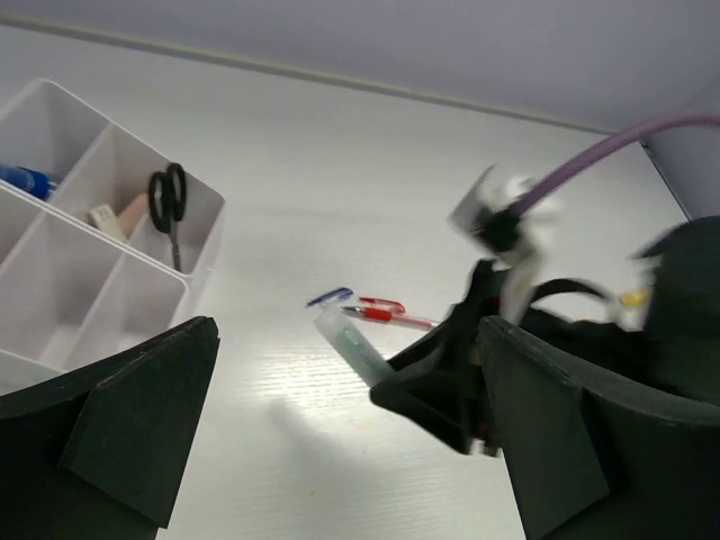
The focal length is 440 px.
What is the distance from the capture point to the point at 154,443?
0.352 ft

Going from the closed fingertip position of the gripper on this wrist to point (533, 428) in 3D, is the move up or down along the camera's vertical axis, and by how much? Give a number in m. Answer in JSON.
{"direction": "down", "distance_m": 0.020}

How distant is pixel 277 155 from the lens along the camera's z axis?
535 millimetres

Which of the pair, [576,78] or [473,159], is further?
[576,78]

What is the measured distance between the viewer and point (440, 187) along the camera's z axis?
1.970 ft

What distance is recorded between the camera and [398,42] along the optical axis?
2.136 ft

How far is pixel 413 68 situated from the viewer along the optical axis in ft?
2.283

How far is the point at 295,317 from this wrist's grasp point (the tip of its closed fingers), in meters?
0.293

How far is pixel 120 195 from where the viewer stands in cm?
38.8

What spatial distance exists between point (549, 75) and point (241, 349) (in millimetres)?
685

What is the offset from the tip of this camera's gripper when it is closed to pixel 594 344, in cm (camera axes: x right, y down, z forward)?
(10.6, 1.3, 4.0)

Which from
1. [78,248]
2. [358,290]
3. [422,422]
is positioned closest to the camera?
[422,422]

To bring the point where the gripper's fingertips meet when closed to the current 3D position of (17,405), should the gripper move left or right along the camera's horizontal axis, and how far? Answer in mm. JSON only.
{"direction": "left", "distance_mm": 54}

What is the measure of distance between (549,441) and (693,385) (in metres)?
0.108

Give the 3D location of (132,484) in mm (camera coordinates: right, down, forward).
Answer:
(-51, 46, 97)

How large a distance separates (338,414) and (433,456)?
9.9 cm

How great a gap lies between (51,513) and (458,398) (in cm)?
20.1

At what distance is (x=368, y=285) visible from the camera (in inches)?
18.96

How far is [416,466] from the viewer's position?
1.314 ft

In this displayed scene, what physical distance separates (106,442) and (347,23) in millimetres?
657

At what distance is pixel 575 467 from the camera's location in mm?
84

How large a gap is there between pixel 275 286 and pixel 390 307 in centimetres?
12.4

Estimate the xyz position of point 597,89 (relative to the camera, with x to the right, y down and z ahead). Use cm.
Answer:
(42.3, -33.7, 78.5)

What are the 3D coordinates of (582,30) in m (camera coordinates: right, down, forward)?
(0.341, -0.382, 0.677)

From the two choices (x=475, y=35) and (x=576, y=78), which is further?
(x=576, y=78)

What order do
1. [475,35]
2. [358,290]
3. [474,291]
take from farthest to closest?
[475,35] > [358,290] > [474,291]

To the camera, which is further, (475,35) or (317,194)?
(475,35)
